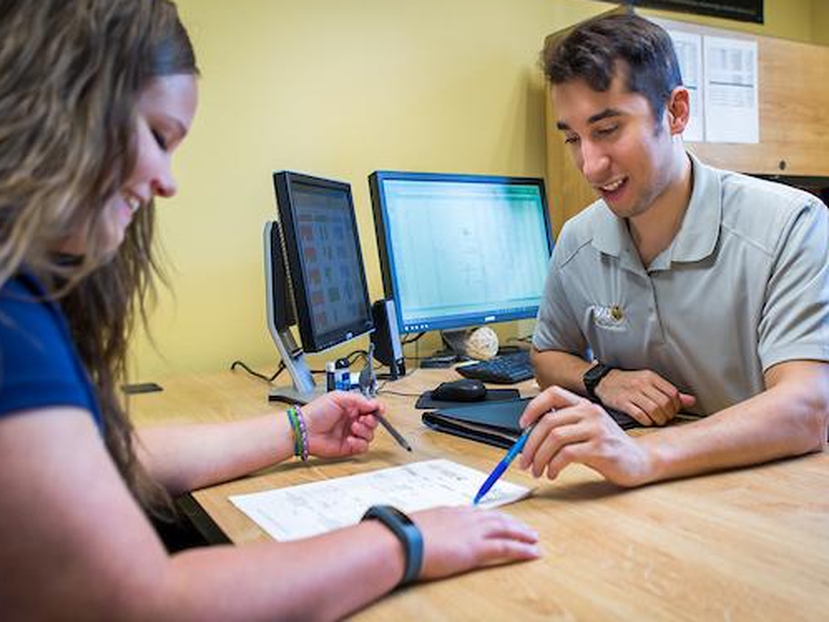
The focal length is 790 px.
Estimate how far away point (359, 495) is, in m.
0.93
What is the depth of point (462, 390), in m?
1.50
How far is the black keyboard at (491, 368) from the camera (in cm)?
177.7
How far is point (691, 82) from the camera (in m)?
2.45
